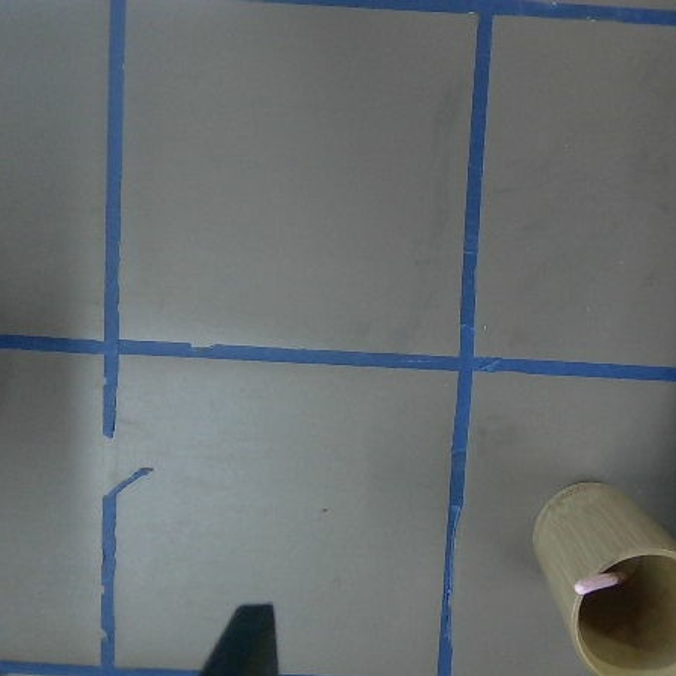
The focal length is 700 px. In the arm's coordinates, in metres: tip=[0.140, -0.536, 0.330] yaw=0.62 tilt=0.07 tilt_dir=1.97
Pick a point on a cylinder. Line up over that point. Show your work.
Cylinder: pixel (626, 605)
Spot straight below the gripper: (445, 425)
Error right in the image: about 0.117 m
Error up in the image: about -0.119 m
Image right, in the arm's axes = (cos(yaw), sin(yaw)) = (cos(0.62), sin(0.62)) = (0.814, 0.581)
Image up, in the arm's axes = (-sin(yaw), cos(yaw)) = (-0.581, 0.814)
Move = error right * image right + error up * image up = 0.117 * (0.814, 0.581) + (-0.119) * (-0.581, 0.814) = (0.164, -0.029) m
Goal = tip + move = (0.140, -0.536) + (0.164, -0.029) = (0.304, -0.565) m
Length of the move = sqrt(0.164^2 + (-0.029)^2) = 0.167 m
Lined up before the move (within 0.02 m)? 0.167 >= 0.02, so no
